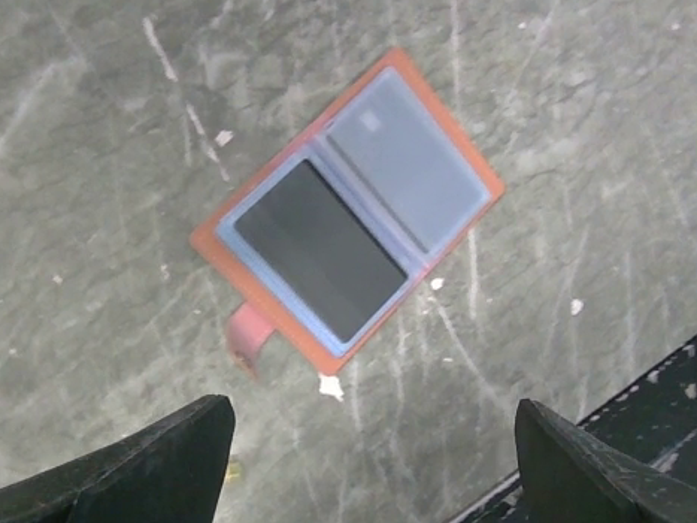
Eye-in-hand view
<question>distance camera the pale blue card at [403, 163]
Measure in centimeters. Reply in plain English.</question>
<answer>Seen from the camera, the pale blue card at [403, 163] lies at a depth of 32.5 cm.</answer>
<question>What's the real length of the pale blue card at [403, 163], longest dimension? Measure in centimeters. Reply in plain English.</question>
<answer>Measured end to end, the pale blue card at [403, 163] is approximately 9.3 cm.</answer>
